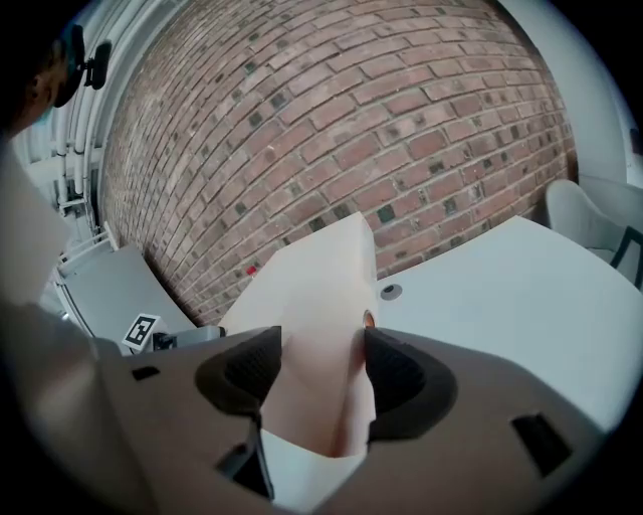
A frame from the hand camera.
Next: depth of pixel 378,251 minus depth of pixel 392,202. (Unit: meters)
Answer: 0.063
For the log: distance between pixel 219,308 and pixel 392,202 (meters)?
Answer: 0.896
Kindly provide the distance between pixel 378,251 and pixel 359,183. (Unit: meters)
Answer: 0.195
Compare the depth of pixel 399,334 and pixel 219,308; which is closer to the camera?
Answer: pixel 399,334
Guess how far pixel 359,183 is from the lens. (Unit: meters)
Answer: 0.353
